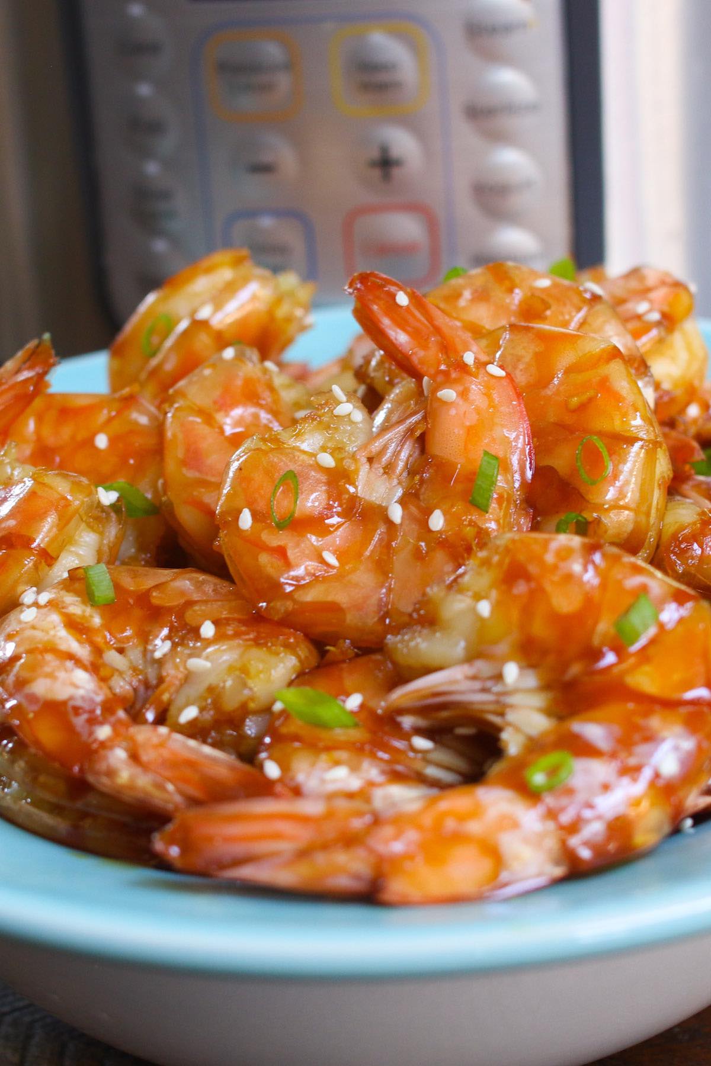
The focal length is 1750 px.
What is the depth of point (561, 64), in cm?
44.1
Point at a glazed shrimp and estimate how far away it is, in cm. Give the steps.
Location: (377, 482)
Opposite edges: (269, 616), (480, 354)
Size in the image = √((480 - 269)² + (616 - 354)²) = 336 px
Actual size ≈ 5.3 cm
Depth = focal length × actual size / size in the image = 1750 × 5.3 / 336 = 27.6 cm
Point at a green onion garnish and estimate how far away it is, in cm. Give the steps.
Location: (317, 708)
Opposite edges: (276, 693), (358, 725)
Size in the image = √((358 - 276)² + (725 - 693)²) = 88 px
Actual size ≈ 1.3 cm
Depth = focal length × actual size / size in the image = 1750 × 1.3 / 88 = 25.9 cm
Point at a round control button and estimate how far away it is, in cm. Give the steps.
Location: (392, 244)
Opposite edges: (353, 229), (432, 258)
Size in the image = √((432 - 353)² + (258 - 229)²) = 84 px
Actual size ≈ 2.3 cm
Depth = focal length × actual size / size in the image = 1750 × 2.3 / 84 = 47.9 cm
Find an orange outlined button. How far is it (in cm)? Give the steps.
Location: (253, 76)
Opposite edges: (205, 50), (301, 100)
Size in the image = √((301 - 205)² + (100 - 50)²) = 108 px
Actual size ≈ 2.8 cm
Depth = focal length × actual size / size in the image = 1750 × 2.8 / 108 = 45.4 cm
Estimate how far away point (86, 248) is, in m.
0.498
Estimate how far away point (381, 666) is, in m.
0.263
